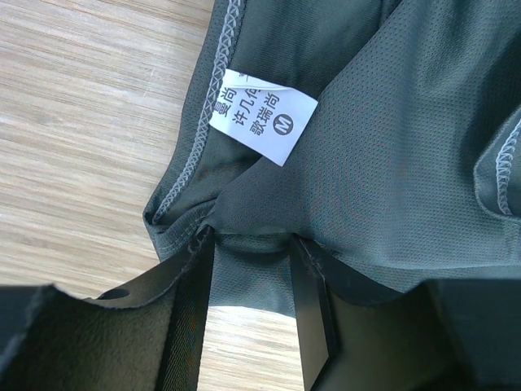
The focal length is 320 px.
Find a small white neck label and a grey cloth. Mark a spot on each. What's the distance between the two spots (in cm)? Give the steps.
Small white neck label: pixel (263, 114), depth ≈ 12.1 cm
Grey cloth: pixel (400, 174), depth ≈ 12.9 cm
Difference across the image ≈ 6.0 cm
Depth difference = 12.9 - 12.1 = 0.8 cm
Straight-line distance = sqrt(difference across the image^2 + depth difference^2) = sqrt(6.0^2 + 0.8^2) = 6.1 cm
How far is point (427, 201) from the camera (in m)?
0.133
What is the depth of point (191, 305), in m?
0.093
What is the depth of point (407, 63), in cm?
11.1
